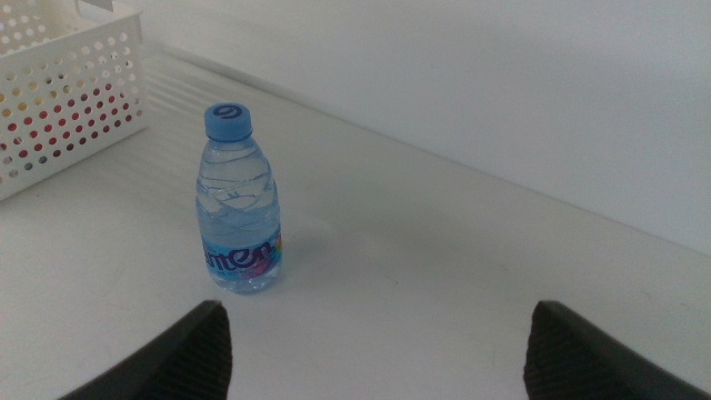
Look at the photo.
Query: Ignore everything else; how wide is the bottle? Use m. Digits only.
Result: 0.062
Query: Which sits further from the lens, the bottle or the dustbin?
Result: dustbin
